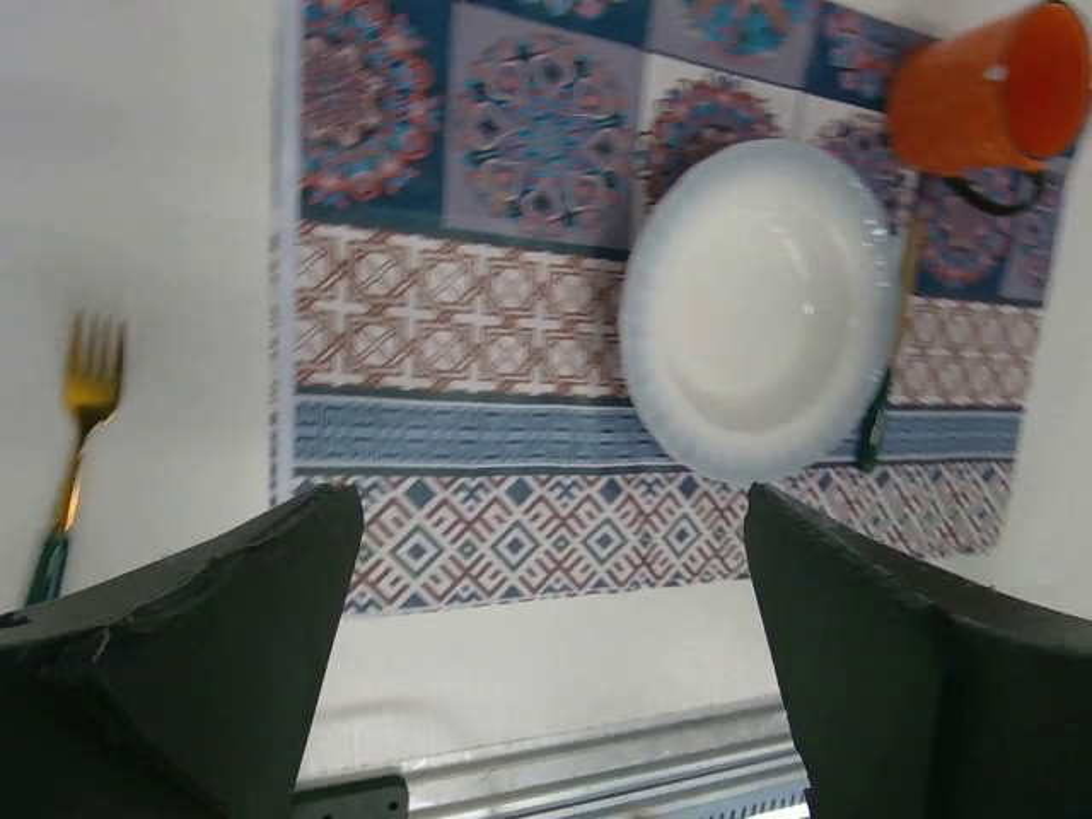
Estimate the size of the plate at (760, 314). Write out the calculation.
True span ≈ 20.6 cm
Edge pixels: (717, 478), (800, 144)
Span in the image = √((800 - 717)² + (478 - 144)²) = 344 px
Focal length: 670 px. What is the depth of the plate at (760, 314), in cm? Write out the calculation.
Distance = focal length · true span / span in the image = 670 · 20.6 / 344 = 40.1 cm
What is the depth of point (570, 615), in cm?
44.5
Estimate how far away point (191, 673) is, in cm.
8.3
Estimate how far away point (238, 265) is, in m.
0.330
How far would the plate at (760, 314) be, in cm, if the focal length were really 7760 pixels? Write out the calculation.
Distance = focal length · true span / span in the image = 7760 · 20.6 / 344 = 464.7 cm
